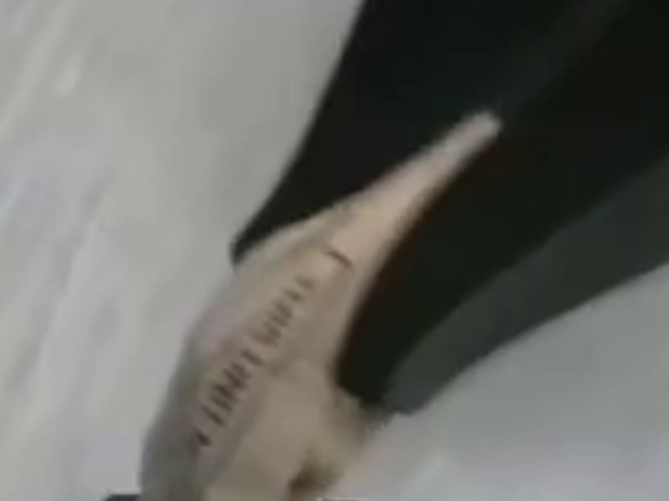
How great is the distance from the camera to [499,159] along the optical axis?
0.261ft

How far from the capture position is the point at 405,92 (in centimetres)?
8.4

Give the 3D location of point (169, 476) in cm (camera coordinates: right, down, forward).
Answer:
(-1.4, 1.9, 8.6)

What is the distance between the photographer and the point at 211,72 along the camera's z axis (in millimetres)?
194

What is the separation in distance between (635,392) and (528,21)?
9.9 cm

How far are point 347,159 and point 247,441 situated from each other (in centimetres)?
2.3

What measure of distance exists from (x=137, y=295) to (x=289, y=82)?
4.7cm

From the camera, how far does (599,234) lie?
8.0 cm

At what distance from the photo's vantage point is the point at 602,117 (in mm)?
77

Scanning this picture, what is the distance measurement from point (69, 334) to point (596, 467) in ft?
0.28

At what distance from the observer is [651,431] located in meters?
0.17

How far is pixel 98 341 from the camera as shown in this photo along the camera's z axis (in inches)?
6.88

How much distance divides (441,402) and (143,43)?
3.35 inches

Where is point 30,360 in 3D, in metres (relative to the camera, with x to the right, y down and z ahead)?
(-0.052, 0.018, 0.173)

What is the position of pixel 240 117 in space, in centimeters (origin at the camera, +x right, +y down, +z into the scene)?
(-1.7, -2.3, 19.0)

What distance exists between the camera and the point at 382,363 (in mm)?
82

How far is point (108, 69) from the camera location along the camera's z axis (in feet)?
0.64
